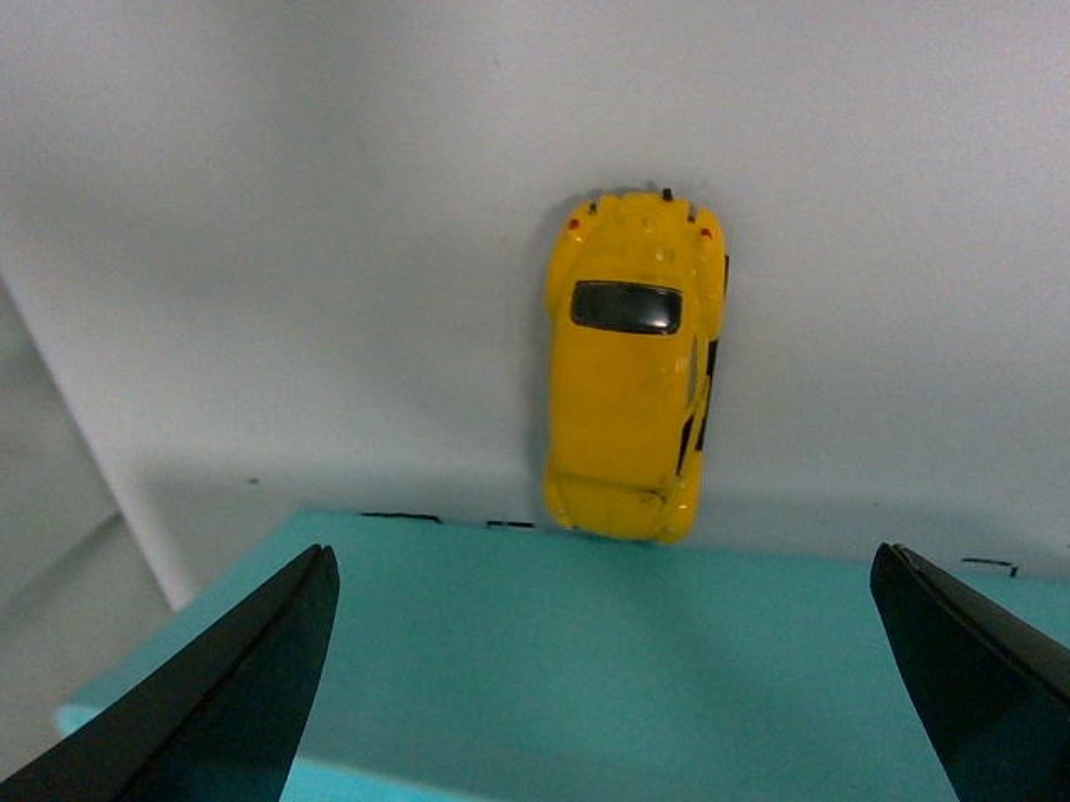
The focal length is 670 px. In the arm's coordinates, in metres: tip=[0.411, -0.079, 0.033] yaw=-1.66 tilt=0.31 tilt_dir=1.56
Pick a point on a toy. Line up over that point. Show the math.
Toy: pixel (636, 358)
Going straight down, the gripper lands at: (660, 359)
Gap right in the picture ≈ -0.005 m
Gap up in the picture ≈ 0.000 m
Picture right, in the arm's axes = (cos(yaw), sin(yaw)) = (cos(-1.66), sin(-1.66)) = (-0.089, -0.996)
Picture up, in the arm's axes = (-sin(yaw), cos(yaw)) = (0.996, -0.089)
Move = gap right · picture right + gap up · picture up = -0.005 · (-0.089, -0.996) + 0.000 · (0.996, -0.089) = (0.000, 0.005) m
New position = tip + move = (0.411, -0.079) + (0.000, 0.005) = (0.411, -0.074) m
Length of the move = √(0.000² + 0.005²) = 0.005 m
Already lined up (within 0.02 m)? 0.005 < 0.02, so yes
